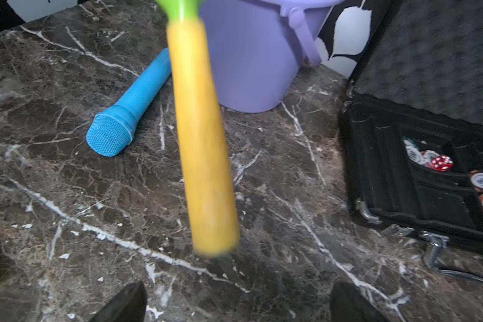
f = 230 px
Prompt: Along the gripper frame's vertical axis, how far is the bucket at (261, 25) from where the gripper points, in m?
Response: 0.104 meters up

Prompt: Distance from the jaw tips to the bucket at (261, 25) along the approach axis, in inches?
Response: 8.7 inches

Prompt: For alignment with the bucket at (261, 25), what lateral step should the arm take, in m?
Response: 0.027 meters to the right

